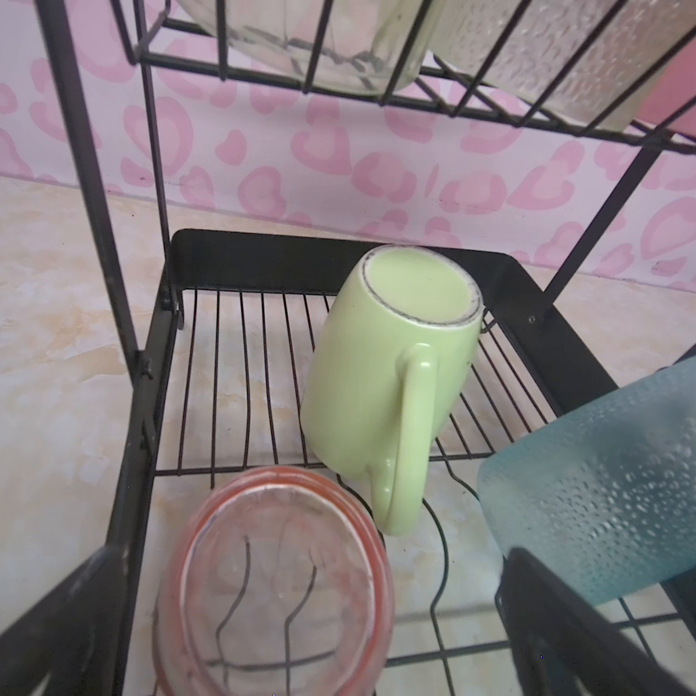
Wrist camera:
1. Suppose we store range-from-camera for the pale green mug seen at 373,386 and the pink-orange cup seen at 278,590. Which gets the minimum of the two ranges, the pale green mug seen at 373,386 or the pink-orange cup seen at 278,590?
the pink-orange cup
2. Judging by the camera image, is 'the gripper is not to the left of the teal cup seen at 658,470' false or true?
false
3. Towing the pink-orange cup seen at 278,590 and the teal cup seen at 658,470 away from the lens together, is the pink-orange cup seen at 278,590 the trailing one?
yes
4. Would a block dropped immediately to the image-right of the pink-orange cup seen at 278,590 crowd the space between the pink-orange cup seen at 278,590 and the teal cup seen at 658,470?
yes
